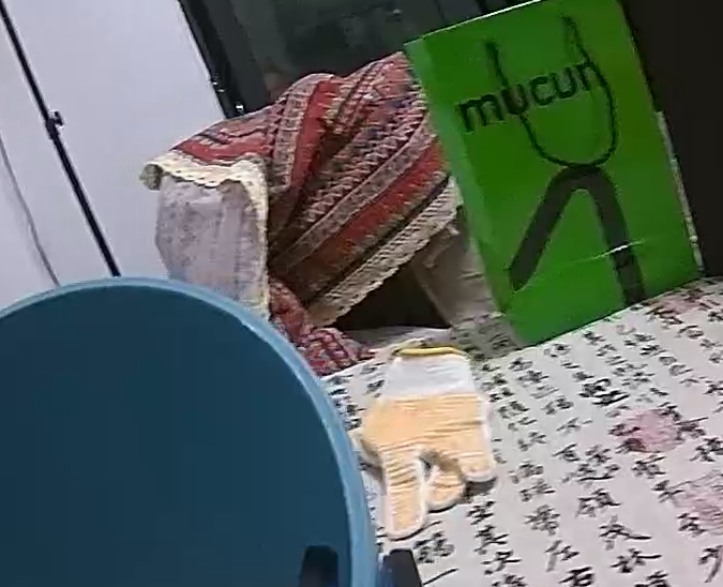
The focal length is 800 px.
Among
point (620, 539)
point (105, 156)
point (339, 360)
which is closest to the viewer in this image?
point (620, 539)

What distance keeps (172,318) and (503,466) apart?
1.257 feet

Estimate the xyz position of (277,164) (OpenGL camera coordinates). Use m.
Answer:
(-0.122, 0.191, -1.160)

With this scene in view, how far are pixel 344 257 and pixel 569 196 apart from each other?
1.997ft

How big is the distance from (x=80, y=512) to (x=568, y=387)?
45.6 centimetres

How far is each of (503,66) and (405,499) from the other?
0.350m

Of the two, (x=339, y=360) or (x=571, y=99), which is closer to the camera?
(x=571, y=99)

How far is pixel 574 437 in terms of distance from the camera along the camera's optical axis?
1.666 ft

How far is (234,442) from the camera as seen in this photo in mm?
172

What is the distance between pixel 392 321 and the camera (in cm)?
138.1

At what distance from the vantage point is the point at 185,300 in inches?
6.30

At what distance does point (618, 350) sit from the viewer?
60.5cm

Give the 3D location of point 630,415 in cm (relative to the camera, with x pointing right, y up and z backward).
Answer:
(17.9, -7.8, -50.6)

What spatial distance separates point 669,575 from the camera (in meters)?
0.350

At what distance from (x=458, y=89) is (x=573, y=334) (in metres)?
0.228

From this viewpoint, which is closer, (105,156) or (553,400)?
(553,400)

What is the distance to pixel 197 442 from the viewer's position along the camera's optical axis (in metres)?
0.177

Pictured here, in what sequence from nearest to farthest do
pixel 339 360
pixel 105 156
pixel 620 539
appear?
pixel 620 539 < pixel 339 360 < pixel 105 156

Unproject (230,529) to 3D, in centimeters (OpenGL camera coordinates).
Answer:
(-3.1, -5.5, -17.8)

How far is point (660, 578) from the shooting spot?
350 mm

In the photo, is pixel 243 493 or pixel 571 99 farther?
pixel 571 99

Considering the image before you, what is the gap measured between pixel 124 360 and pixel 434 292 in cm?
120.4

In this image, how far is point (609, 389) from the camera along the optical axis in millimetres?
551
